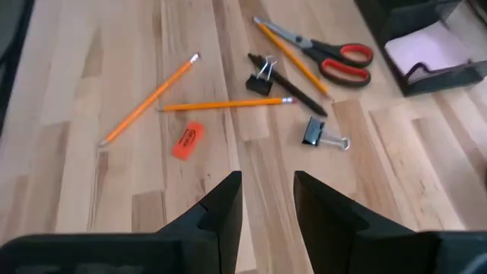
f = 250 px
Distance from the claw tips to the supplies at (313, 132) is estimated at 202 mm.
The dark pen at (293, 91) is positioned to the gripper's right.
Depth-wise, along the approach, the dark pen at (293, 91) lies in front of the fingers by 232 mm.
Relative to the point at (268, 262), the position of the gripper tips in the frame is higher.
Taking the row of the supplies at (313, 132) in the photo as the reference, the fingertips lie below it.
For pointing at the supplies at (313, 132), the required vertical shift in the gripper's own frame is down.
